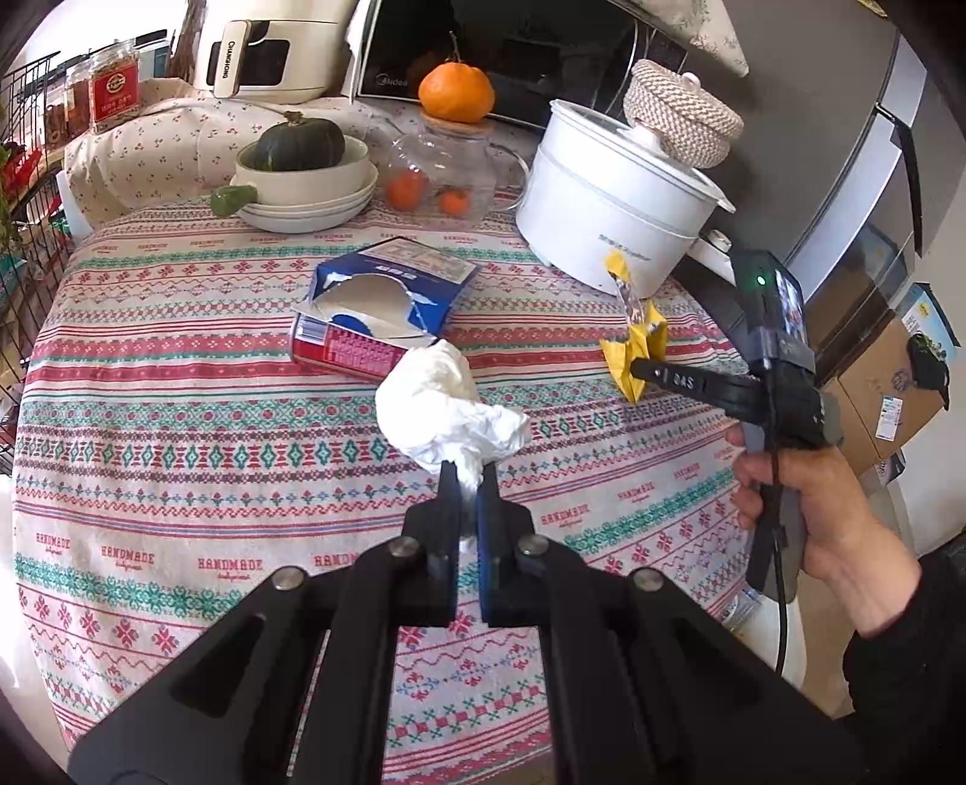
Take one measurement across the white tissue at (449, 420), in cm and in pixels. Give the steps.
Real size ~ 4.6 cm
Edges: (394, 368), (492, 461)
Apparent size = sqrt((492 - 394)**2 + (461 - 368)**2) = 135 px
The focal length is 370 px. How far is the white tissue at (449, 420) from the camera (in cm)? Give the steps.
Distance from the camera = focal length * real size / apparent size = 370 * 4.6 / 135 = 12.6 cm
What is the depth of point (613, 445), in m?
0.279
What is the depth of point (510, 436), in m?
0.116
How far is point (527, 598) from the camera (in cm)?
6.6
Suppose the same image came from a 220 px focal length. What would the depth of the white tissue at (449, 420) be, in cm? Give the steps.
Distance from the camera = focal length * real size / apparent size = 220 * 4.6 / 135 = 7.5 cm
